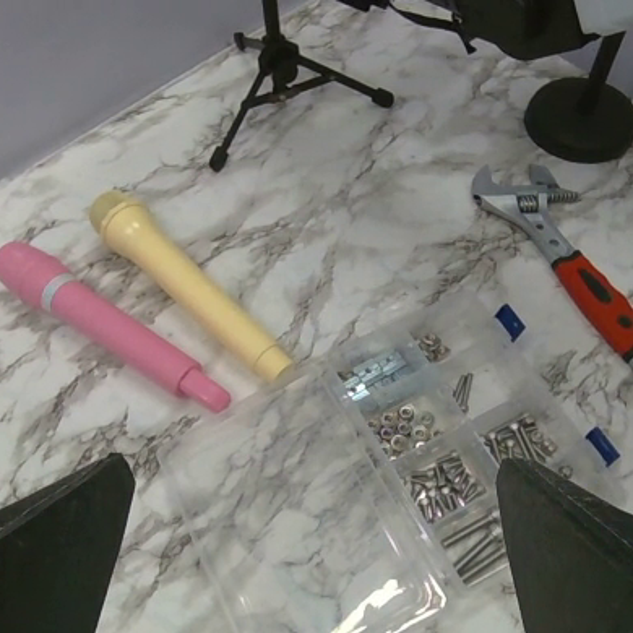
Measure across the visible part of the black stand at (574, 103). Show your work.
True size ≈ 10.2 cm
Edges: (526, 111), (624, 95)
Size in pixels = √((624 − 526)² + (111 − 95)²) = 99 px
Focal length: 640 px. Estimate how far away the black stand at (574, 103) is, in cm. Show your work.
Depth = focal length × true size ÷ size in pixels = 640 × 10.2 ÷ 99 = 65.9 cm
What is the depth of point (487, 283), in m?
0.552
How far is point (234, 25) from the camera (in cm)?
69.4
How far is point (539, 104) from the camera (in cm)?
63.3
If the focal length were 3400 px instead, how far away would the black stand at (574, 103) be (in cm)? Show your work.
Depth = focal length × true size ÷ size in pixels = 3400 × 10.2 ÷ 99 = 350.3 cm
